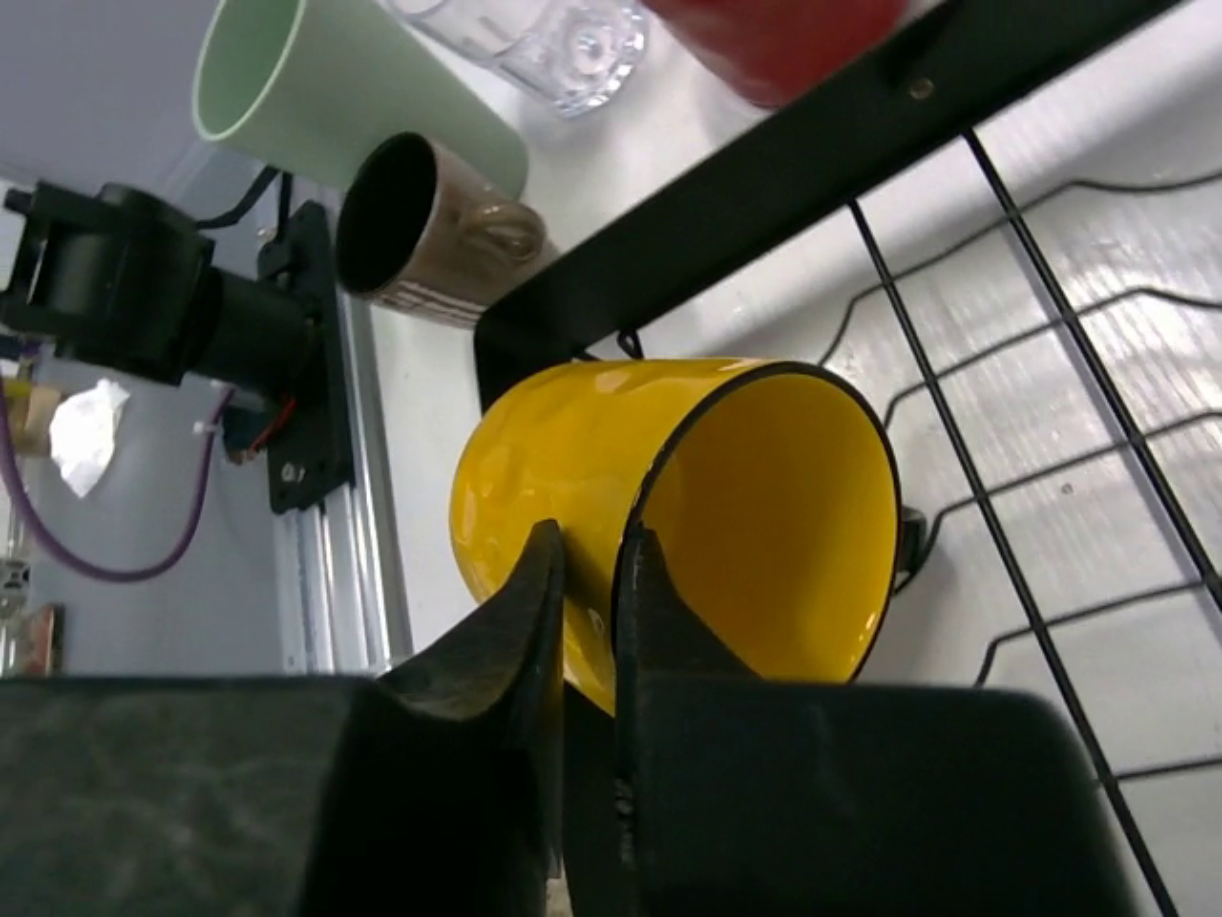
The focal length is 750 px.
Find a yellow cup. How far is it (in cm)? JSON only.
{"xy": [757, 467], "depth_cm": 18.5}
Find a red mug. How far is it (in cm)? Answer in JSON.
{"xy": [770, 48], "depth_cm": 25.2}
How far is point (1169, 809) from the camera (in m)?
0.181
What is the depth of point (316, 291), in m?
0.461
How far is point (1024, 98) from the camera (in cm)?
23.0
